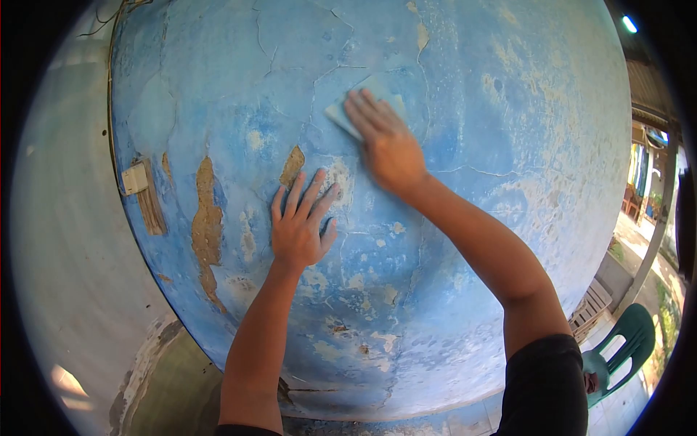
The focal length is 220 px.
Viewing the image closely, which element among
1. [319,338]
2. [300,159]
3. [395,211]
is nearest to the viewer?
[300,159]

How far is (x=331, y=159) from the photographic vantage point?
35.1 centimetres

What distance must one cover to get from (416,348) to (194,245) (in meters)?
0.671

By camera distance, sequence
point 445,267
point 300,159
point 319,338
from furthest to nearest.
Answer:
point 319,338
point 445,267
point 300,159

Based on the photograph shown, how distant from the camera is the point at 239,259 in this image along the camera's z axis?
44.3 cm

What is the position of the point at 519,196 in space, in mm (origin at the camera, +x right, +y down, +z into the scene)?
(354, -60, 374)

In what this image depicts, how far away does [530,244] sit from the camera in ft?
1.403

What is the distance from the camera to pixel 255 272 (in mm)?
458

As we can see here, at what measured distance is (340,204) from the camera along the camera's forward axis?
38.7cm

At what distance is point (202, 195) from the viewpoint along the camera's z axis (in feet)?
1.237

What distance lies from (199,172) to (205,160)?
0.100ft

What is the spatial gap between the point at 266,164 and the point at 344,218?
0.550 ft

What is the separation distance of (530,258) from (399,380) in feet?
2.380

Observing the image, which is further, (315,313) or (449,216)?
(315,313)

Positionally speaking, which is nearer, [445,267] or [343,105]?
[343,105]

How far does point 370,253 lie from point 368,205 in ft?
0.323

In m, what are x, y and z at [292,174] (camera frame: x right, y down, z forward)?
(-0.102, -0.085, 0.363)

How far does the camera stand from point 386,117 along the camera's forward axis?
29.0cm

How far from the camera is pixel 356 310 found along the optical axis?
1.654 ft

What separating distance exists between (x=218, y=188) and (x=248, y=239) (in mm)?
121

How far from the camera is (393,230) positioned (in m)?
0.407

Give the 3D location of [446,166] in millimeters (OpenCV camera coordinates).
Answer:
(161, -101, 351)

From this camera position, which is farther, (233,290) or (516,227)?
(233,290)
